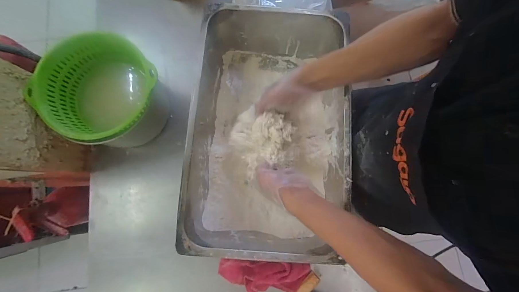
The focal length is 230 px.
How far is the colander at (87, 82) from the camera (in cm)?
49.1
